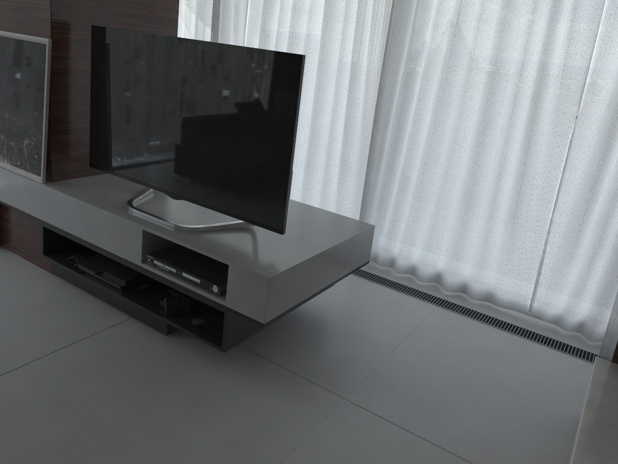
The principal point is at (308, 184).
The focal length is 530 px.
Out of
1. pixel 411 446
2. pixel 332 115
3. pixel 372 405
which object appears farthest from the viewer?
pixel 332 115

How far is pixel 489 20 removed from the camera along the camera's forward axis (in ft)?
9.40

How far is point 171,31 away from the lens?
122 inches

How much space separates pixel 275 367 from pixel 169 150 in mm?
1058

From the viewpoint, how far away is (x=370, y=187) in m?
3.39

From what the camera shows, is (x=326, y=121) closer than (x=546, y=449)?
No

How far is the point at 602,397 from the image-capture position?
3.31 feet

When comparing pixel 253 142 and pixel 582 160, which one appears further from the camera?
pixel 582 160

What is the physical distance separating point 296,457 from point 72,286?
5.05 feet

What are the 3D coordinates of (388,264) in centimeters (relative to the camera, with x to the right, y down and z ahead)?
(51, 51, 341)

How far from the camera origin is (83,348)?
2.22 metres

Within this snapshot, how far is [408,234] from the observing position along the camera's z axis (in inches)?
128

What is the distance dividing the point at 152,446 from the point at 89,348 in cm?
64

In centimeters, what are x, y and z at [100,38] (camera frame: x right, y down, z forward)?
(-99, -69, 254)

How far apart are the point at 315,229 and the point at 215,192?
50 cm

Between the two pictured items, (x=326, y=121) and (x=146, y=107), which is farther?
(x=326, y=121)

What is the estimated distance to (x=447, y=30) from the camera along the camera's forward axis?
9.86 ft

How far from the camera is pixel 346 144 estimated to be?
342 cm

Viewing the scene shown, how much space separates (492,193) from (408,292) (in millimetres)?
752

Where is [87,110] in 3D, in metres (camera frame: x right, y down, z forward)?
(-1.15, -0.38, 2.76)

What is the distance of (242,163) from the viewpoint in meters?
2.18

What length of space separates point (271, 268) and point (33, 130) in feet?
4.94

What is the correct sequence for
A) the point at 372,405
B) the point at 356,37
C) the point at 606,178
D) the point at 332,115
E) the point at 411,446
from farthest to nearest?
the point at 332,115 > the point at 356,37 > the point at 606,178 > the point at 372,405 > the point at 411,446
